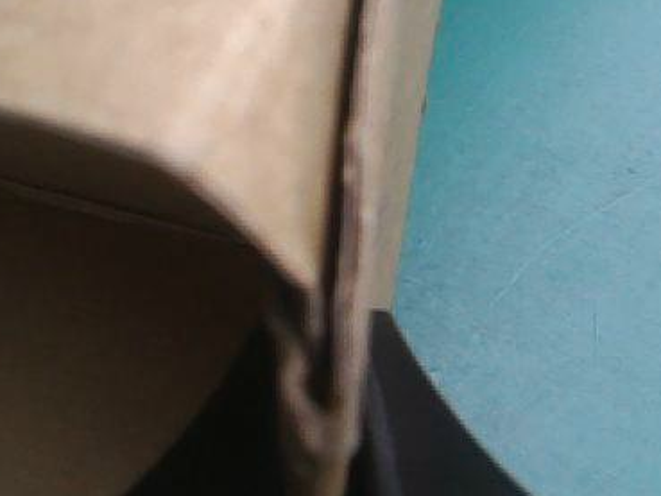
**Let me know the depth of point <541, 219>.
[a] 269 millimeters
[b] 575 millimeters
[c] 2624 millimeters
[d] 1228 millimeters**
[a]

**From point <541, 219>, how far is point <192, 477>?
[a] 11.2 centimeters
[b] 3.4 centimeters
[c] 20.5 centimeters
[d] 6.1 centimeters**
[c]

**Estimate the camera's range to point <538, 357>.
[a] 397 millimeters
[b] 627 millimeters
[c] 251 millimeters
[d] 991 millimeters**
[c]

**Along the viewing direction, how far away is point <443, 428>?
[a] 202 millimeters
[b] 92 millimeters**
[b]

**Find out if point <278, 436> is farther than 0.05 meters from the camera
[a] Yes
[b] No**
[a]

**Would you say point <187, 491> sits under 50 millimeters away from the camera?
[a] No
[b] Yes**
[a]

